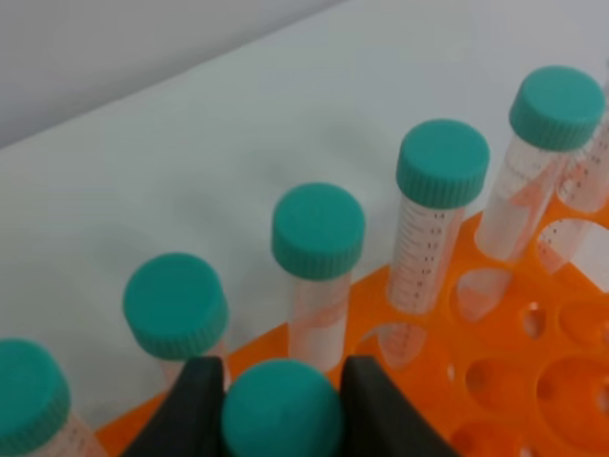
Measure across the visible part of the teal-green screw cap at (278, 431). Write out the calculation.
True size ≈ 1.9 cm
Edges: (221, 431), (343, 431)
Apparent size = 343 - 221 = 122 px
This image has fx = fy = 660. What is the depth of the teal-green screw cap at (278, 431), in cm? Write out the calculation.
Distance from the camera = focal length * true size / apparent size = 660 * 1.9 / 122 = 10.3 cm
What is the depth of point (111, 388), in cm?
27.1
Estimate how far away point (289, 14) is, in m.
0.418
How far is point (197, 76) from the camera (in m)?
0.385
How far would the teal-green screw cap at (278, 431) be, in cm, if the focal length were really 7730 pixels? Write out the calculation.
Distance from the camera = focal length * true size / apparent size = 7730 * 1.9 / 122 = 120.4 cm
